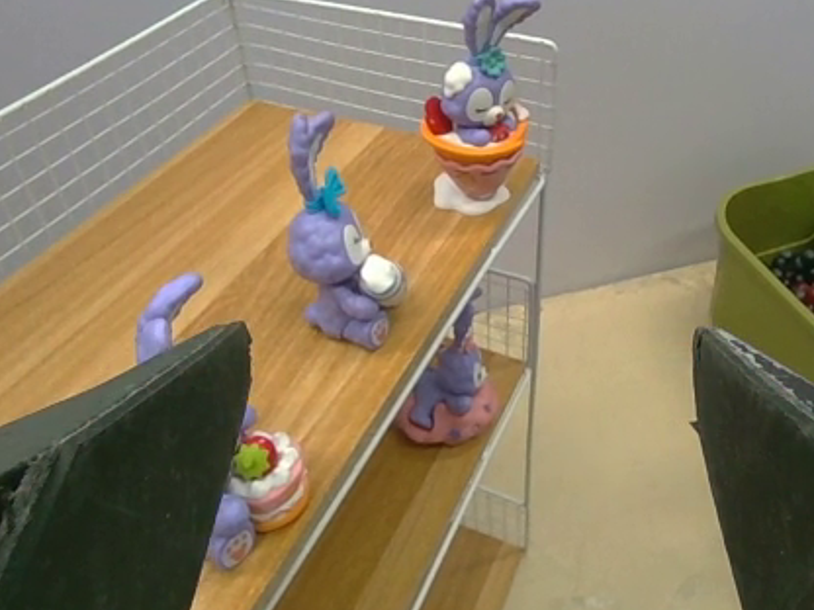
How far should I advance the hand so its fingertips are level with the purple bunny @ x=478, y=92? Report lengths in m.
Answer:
0.185
